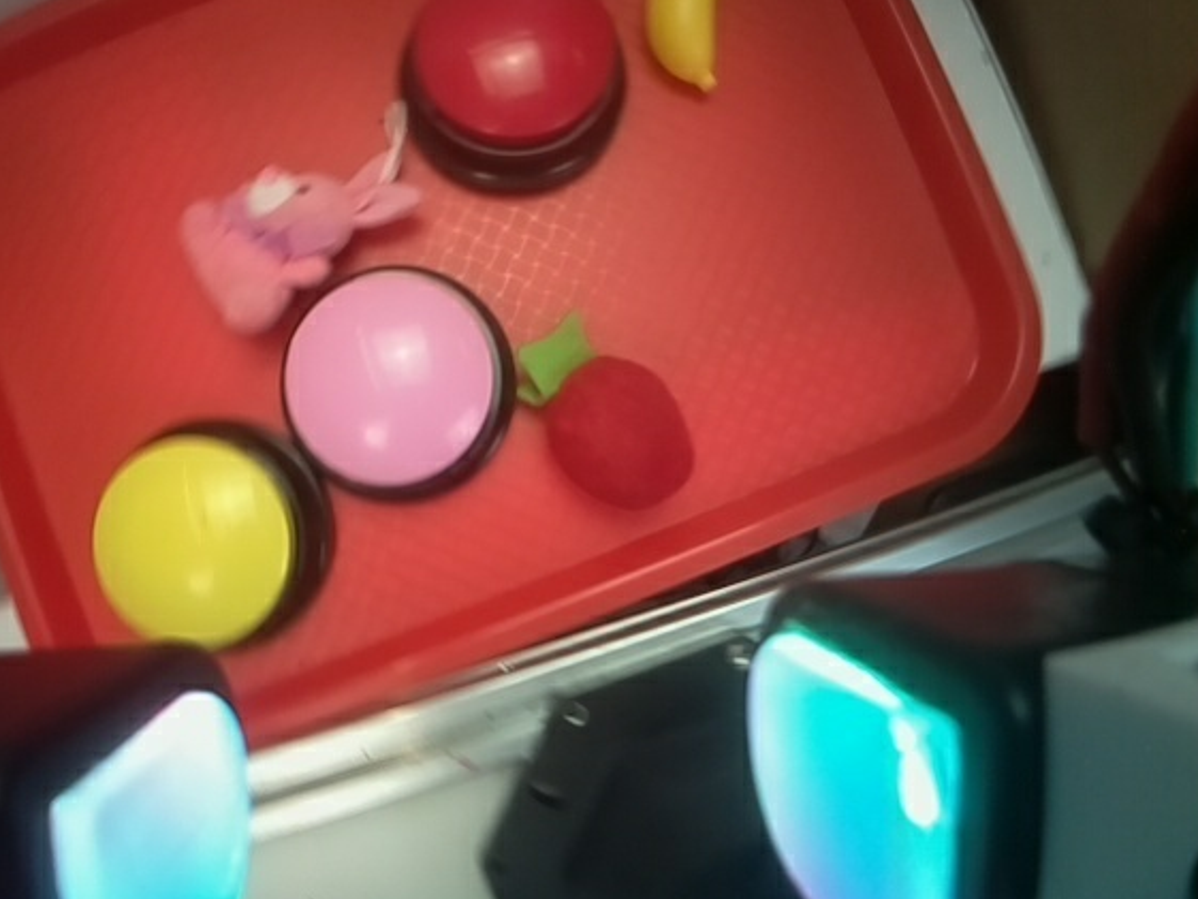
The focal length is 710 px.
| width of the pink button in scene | 3.0 inches |
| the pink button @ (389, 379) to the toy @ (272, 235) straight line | 2.6 inches |
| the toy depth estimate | 9.5 inches |
